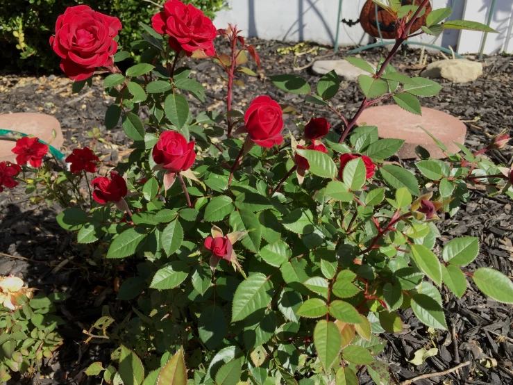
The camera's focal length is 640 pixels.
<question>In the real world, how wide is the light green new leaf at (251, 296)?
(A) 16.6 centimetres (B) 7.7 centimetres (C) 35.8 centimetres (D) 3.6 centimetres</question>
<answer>D</answer>
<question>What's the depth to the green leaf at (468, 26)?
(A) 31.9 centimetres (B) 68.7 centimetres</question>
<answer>B</answer>
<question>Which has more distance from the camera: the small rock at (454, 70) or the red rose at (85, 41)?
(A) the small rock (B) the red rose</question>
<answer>A</answer>
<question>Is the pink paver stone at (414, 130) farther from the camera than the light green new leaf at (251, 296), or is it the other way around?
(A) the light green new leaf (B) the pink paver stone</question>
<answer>B</answer>
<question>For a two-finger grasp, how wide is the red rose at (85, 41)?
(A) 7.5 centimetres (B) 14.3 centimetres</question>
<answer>A</answer>
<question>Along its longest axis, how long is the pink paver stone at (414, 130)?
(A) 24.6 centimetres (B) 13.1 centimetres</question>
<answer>A</answer>
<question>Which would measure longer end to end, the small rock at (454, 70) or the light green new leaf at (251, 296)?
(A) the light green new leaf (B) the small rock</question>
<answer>B</answer>
